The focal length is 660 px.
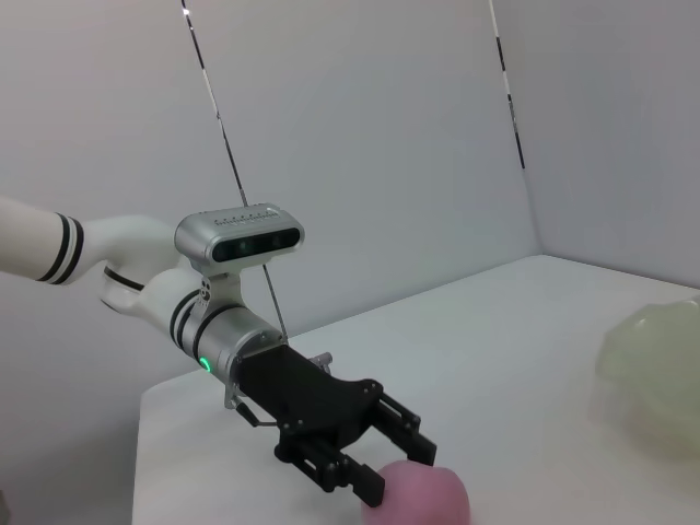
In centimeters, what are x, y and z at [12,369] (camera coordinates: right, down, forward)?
(-43.2, 13.2, 83.8)

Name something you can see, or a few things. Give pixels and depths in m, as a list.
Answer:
- peach (421, 494): 0.403 m

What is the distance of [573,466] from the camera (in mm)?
456

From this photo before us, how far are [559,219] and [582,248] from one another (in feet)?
0.183

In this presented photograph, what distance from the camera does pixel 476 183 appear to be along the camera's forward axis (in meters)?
0.966

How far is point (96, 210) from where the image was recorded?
0.835m

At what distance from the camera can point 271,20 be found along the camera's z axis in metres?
0.847

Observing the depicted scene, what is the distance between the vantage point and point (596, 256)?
0.881 meters

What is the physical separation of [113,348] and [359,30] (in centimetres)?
52.7

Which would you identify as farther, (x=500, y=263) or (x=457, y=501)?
(x=500, y=263)

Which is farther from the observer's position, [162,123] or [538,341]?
[162,123]

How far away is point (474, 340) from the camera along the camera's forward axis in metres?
0.732

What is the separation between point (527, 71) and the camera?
0.891m

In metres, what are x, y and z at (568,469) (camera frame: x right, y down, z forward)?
(0.143, 0.140, 0.455)

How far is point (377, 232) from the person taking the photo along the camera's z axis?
94.0 centimetres

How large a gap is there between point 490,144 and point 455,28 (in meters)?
0.167

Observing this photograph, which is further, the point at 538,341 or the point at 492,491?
the point at 538,341

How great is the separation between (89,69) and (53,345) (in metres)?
0.345
